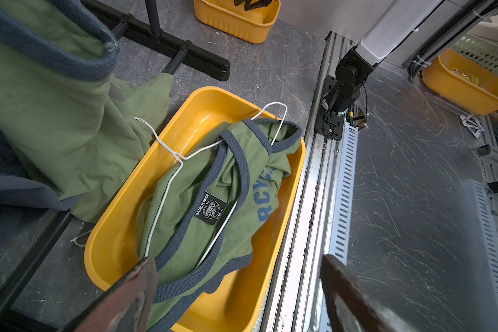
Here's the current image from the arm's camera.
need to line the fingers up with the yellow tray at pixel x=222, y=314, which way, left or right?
Left, I think.
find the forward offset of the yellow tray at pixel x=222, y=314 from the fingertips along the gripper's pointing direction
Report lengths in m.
Around 0.100 m forward.
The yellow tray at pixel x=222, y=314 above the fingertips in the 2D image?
No.
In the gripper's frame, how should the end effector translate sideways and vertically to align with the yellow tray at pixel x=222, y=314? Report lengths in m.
Move 0.024 m left and 0.243 m down.
